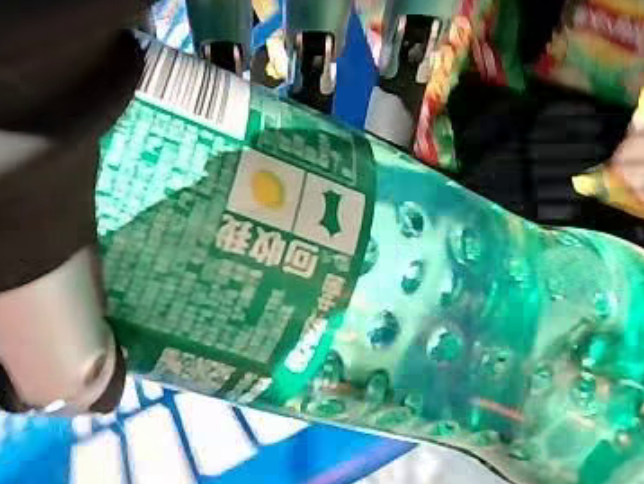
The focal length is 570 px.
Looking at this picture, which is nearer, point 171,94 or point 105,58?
point 105,58

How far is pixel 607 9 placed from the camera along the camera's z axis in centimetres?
54.4

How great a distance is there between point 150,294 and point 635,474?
14.9 centimetres

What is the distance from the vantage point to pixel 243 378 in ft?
0.43

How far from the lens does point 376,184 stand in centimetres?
13.7

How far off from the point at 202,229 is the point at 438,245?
0.06 metres

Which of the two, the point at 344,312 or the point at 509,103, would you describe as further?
the point at 509,103

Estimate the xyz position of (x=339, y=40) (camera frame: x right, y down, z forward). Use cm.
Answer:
(0.5, -6.1, 17.3)

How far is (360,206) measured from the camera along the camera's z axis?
0.13 meters

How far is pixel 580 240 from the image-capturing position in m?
0.18

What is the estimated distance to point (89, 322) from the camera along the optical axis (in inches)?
3.39

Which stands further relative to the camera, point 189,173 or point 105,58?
point 189,173

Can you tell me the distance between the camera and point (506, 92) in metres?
0.64

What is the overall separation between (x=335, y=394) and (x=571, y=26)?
543 millimetres

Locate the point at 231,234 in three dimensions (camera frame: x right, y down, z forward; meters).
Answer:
(-0.020, -0.002, 0.121)

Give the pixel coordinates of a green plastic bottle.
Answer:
(394, 312)

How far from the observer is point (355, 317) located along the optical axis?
0.14 m

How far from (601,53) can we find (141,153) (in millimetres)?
555
